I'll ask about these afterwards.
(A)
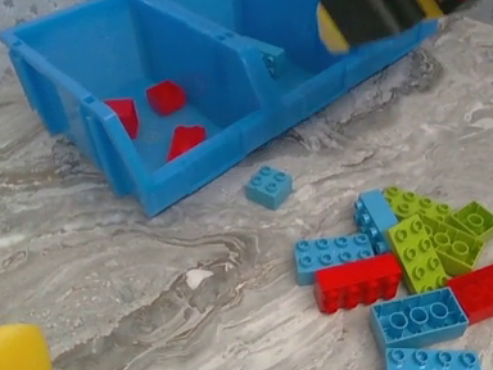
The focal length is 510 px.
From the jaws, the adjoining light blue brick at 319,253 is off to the right as seen in the photo.
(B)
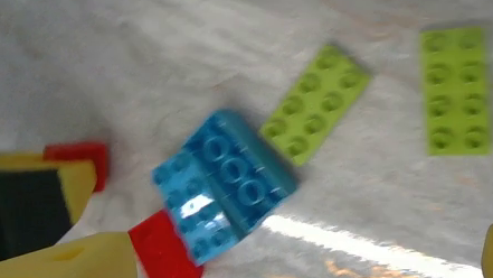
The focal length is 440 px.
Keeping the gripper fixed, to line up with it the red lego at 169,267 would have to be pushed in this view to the right.
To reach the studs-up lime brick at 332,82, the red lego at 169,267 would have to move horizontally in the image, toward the right.
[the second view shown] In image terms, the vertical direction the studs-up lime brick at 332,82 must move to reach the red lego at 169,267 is down.
